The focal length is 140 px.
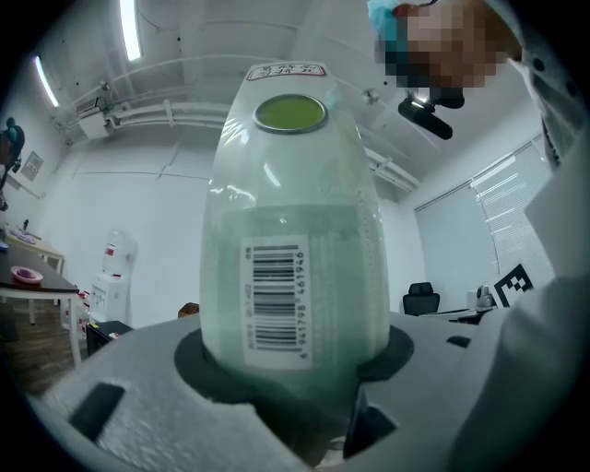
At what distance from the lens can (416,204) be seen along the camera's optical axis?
2.054 metres

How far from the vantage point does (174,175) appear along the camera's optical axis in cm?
131.1

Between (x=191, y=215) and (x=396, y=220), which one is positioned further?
(x=396, y=220)

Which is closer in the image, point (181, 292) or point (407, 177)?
point (181, 292)

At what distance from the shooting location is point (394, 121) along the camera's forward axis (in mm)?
1850

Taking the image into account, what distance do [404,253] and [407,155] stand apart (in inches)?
86.40

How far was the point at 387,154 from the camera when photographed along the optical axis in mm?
2294

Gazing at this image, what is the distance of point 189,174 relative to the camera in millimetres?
1372

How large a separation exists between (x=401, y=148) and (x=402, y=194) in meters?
1.105

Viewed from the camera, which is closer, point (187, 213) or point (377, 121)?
point (187, 213)

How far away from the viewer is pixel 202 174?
4.670ft

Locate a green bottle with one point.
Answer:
(289, 212)

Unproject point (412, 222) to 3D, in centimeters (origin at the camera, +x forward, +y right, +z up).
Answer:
(208.4, 210.9, 23.2)

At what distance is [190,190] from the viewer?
1.327 metres

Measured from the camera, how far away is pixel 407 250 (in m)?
2.028

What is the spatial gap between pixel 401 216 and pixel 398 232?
0.438 m

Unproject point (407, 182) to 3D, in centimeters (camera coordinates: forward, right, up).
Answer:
(198.7, 198.4, 94.8)

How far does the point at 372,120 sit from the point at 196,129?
3036mm
